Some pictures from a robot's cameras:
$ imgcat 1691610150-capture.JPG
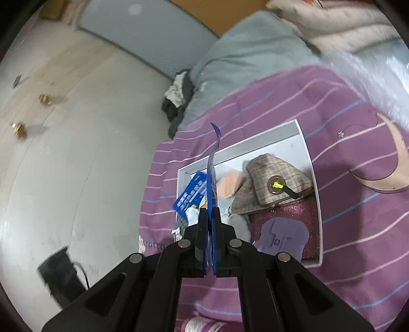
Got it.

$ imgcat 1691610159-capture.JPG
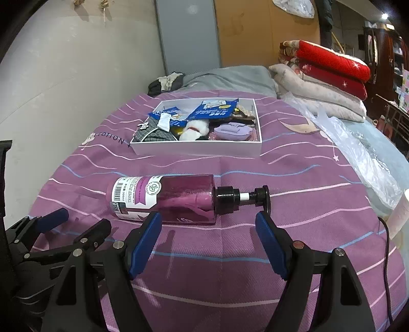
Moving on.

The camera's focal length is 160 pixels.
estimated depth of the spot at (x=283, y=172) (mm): 213
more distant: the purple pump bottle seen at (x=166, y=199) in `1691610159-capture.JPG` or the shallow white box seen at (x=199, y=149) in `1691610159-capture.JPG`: shallow white box
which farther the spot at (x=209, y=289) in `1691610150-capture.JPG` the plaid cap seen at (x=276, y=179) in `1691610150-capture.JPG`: spot at (x=209, y=289) in `1691610150-capture.JPG`
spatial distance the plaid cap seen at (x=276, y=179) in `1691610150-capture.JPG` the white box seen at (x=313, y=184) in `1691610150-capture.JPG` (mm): 49
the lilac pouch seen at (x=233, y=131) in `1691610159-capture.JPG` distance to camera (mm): 260
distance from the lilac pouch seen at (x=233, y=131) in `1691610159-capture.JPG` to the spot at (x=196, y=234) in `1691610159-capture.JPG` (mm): 180
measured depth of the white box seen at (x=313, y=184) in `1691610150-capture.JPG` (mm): 156
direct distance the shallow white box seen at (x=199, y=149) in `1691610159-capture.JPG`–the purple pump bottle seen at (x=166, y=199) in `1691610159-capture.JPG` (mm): 150
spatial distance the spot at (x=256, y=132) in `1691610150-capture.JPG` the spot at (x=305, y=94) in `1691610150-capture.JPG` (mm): 118
